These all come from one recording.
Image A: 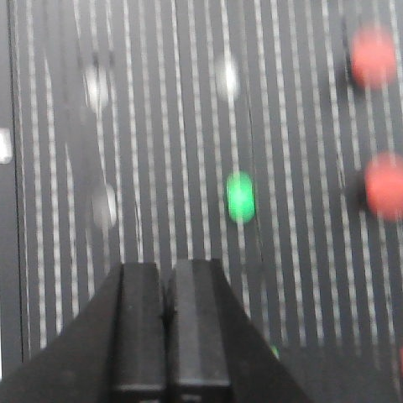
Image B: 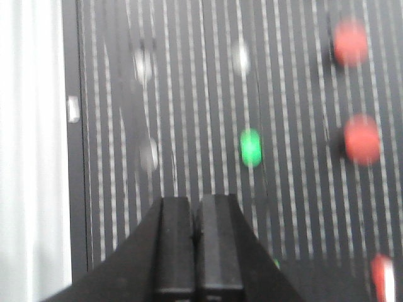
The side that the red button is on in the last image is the right.
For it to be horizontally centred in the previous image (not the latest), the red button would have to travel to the left.
